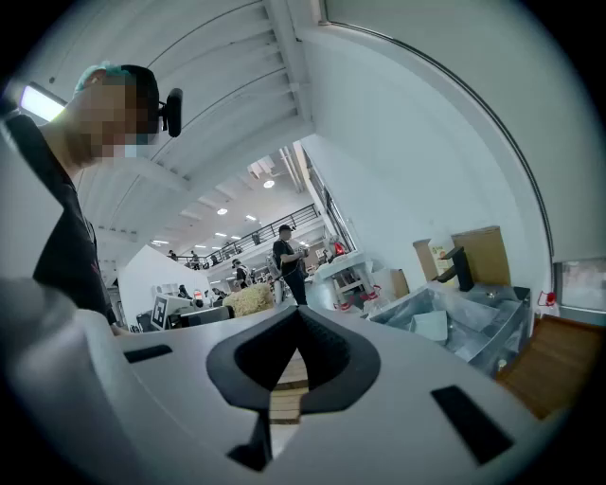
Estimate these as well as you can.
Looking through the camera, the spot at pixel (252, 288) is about 188 millimetres away.
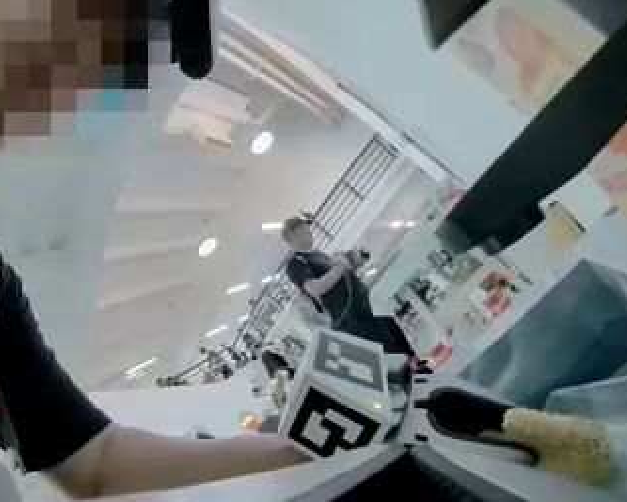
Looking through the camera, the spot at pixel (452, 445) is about 163 millimetres away.
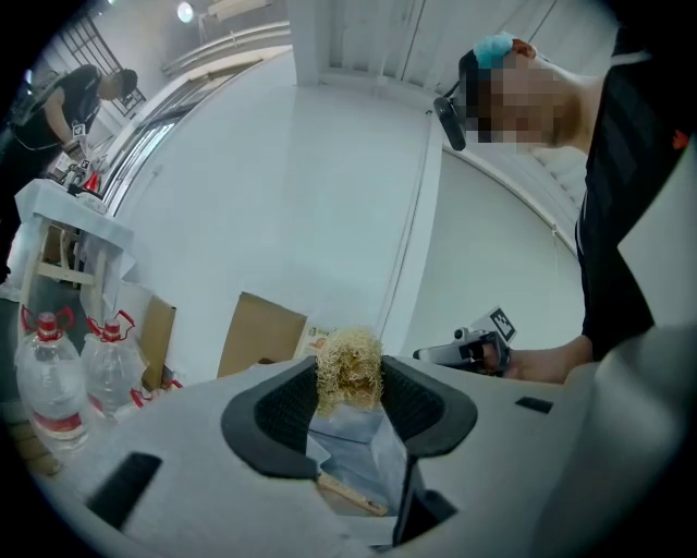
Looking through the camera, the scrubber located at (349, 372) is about 100 millimetres away.
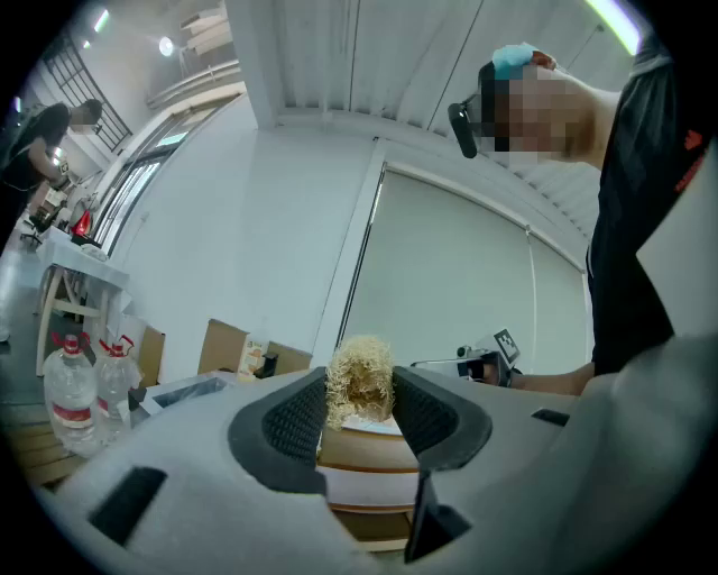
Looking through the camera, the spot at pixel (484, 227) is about 1365 millimetres away.
